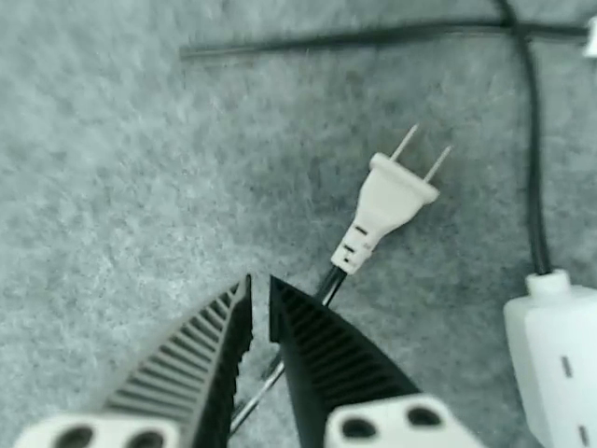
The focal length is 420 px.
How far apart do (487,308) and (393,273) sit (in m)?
0.034

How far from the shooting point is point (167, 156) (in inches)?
6.13

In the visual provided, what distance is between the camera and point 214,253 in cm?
15.5

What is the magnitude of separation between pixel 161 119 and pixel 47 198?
0.054 m

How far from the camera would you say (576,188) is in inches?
5.58

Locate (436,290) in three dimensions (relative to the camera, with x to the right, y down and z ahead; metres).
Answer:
(0.049, 0.023, 0.148)

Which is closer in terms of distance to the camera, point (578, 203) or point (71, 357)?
point (578, 203)

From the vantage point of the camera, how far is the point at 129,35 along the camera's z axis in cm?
15.6

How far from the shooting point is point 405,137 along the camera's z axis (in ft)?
0.482

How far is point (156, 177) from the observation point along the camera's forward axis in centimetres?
15.6

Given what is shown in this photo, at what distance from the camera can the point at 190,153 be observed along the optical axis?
155mm

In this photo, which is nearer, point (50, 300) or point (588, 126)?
point (588, 126)

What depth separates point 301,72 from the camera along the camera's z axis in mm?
150

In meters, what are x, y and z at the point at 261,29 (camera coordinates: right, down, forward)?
(-0.013, -0.070, 0.151)

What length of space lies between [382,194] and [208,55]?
0.265ft

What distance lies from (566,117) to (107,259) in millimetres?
169

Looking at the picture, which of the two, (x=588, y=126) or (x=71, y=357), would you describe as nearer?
(x=588, y=126)
